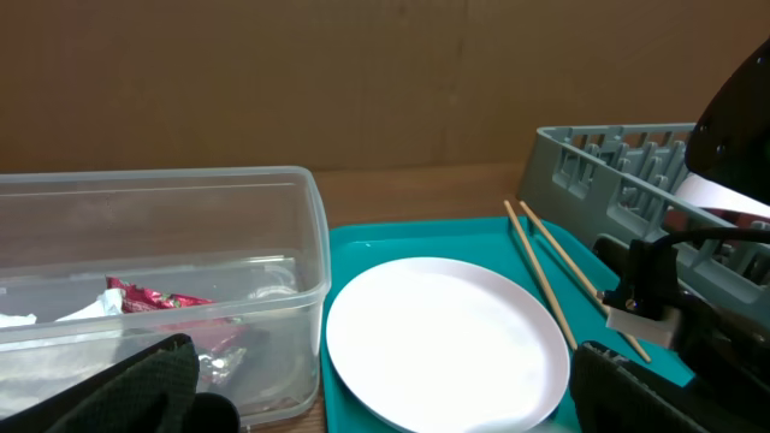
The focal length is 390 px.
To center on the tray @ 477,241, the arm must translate right.
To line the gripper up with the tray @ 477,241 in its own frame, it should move 10.7 cm to the right and 15.5 cm down.
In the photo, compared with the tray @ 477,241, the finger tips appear lower.
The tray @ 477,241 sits 46.1 cm from the camera.
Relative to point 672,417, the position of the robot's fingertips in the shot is higher.
